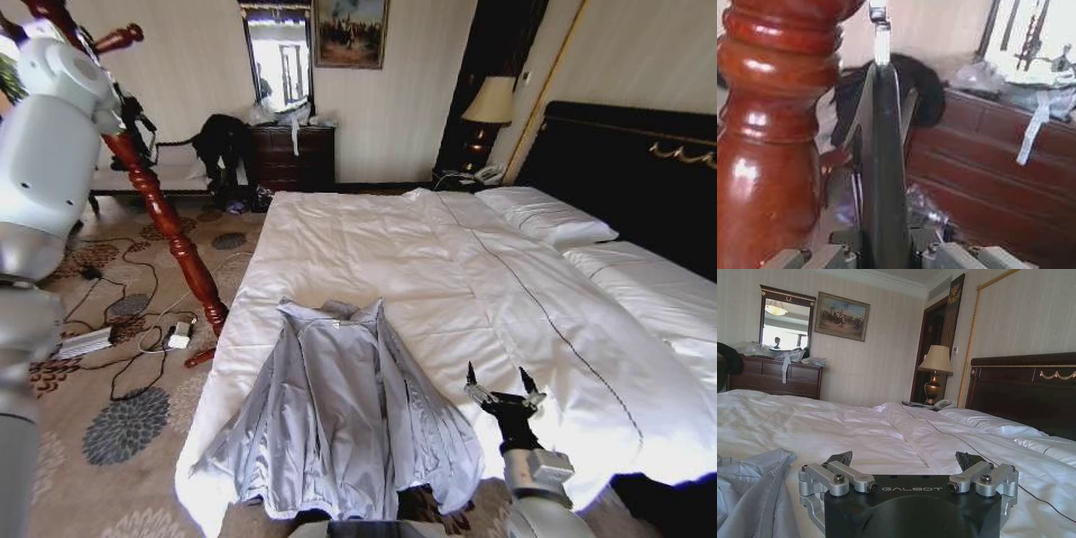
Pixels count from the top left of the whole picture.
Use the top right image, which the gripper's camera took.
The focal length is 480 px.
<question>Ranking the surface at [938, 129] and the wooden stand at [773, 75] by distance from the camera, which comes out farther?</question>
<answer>surface at [938, 129]</answer>
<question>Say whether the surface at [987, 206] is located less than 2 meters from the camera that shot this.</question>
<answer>No</answer>
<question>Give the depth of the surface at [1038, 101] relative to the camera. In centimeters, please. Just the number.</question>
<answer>273.6</answer>
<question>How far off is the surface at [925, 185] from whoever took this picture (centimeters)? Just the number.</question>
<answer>303.0</answer>
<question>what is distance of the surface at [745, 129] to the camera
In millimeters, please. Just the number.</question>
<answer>263</answer>
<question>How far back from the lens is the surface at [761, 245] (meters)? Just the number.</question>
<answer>0.274</answer>
